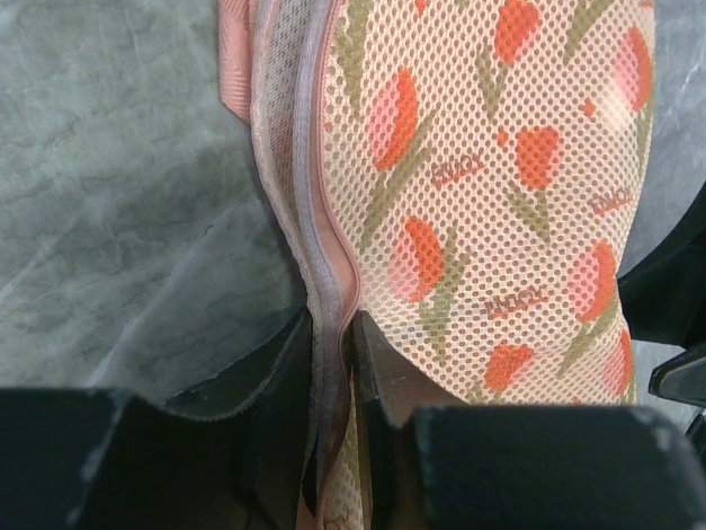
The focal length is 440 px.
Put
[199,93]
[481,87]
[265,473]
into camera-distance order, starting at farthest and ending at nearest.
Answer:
[481,87], [199,93], [265,473]

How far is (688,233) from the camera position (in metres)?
0.244

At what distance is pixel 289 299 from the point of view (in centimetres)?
14.9

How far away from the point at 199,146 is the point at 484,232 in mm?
99

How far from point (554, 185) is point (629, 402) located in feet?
0.326

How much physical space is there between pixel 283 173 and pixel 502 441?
4.56 inches

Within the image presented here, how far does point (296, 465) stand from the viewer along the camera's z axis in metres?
0.100

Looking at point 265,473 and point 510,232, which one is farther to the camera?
point 510,232

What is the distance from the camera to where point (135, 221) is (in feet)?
0.390

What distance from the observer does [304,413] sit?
0.113m

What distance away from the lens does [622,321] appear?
179 mm

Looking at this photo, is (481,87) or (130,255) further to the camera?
(481,87)

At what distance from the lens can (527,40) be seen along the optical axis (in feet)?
0.512

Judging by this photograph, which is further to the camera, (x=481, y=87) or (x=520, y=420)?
(x=481, y=87)

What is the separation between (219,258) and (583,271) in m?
0.133

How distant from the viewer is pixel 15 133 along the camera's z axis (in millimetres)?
102

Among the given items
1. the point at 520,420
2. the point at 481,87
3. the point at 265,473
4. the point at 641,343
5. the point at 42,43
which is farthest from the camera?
the point at 641,343

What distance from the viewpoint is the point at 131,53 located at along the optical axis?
0.116 metres

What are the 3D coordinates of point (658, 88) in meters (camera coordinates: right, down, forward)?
(0.227, -0.131, 0.326)

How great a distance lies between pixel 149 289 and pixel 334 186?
6.1cm

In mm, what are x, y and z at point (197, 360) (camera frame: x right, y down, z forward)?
(-47, 29, 131)

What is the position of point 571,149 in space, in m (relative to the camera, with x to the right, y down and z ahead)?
(0.082, -0.043, 0.165)

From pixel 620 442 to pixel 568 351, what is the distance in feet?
0.507
